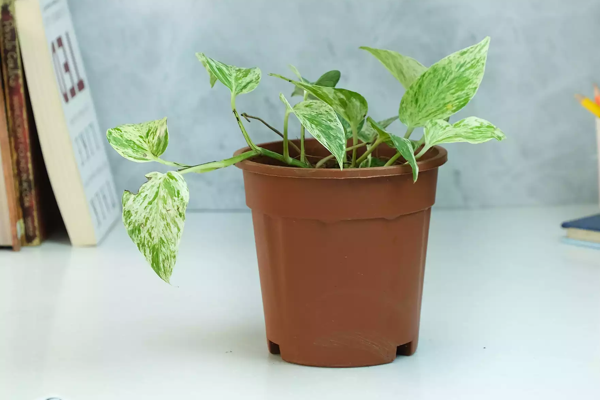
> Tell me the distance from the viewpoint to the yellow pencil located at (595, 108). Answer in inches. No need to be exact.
36 in
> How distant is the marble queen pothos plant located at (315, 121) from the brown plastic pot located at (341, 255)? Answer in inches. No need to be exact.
3 in
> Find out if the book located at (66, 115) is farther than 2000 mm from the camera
no
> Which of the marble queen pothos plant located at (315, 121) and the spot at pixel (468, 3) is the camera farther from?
the spot at pixel (468, 3)
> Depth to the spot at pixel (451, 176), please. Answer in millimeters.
1008 mm
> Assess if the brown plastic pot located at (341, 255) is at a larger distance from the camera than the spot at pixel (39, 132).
no
